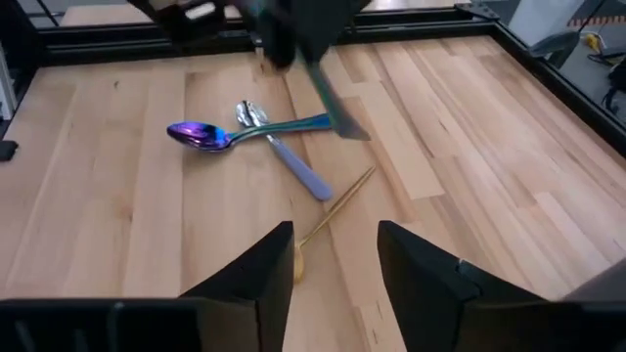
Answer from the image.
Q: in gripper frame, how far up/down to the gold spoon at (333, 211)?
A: Down: 87 mm.
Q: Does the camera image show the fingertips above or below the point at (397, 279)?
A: Above.
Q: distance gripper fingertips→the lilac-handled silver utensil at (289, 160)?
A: 245 mm.
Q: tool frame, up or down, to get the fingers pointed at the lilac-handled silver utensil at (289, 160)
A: Down.
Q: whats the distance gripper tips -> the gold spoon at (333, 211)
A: 206 mm.
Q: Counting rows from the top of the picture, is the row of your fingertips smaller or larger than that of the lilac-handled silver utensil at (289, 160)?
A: Larger.
